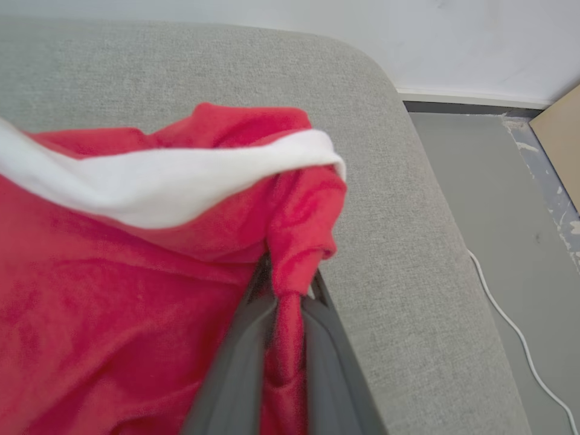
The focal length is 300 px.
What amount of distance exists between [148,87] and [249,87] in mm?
70

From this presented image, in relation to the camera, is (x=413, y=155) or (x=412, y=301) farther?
(x=413, y=155)

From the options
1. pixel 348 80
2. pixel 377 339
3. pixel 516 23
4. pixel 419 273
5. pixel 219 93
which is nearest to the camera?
pixel 377 339

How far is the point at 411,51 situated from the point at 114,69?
1.658 feet

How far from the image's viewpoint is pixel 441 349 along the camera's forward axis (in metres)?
0.170

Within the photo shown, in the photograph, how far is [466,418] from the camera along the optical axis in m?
0.156

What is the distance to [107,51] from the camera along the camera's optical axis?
0.729ft

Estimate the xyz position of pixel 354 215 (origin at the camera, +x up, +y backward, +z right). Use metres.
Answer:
(0.001, -0.193, 0.041)

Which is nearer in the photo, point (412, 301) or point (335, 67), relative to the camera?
point (412, 301)

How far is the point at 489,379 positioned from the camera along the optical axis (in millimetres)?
169

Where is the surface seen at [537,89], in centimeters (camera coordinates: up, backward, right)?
(28.7, -67.5, 55.3)

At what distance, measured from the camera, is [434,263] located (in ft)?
0.635

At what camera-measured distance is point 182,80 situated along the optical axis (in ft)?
0.719

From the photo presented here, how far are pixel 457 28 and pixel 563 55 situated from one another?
0.905 feet

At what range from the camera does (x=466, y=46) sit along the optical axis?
1.795 feet

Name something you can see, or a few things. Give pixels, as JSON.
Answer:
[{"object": "white cable", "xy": [513, 326]}]

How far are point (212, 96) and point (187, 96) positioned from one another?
0.017 m

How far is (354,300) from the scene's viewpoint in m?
0.167
